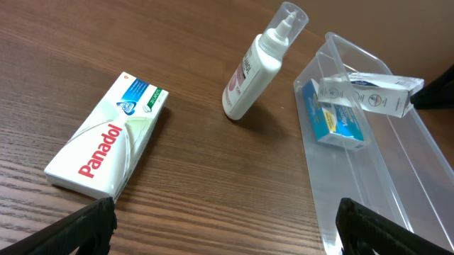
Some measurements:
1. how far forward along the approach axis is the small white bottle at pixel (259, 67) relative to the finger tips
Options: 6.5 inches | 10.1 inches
6.5 inches
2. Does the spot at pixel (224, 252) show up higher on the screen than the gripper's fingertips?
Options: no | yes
no
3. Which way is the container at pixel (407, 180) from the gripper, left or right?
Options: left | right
right
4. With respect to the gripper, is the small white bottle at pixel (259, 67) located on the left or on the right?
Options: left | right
right
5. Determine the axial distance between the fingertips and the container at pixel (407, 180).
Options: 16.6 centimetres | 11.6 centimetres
16.6 centimetres
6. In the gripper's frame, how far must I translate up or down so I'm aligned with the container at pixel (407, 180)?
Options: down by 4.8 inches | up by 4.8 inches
down by 4.8 inches
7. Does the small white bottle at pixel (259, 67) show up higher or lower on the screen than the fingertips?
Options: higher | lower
higher
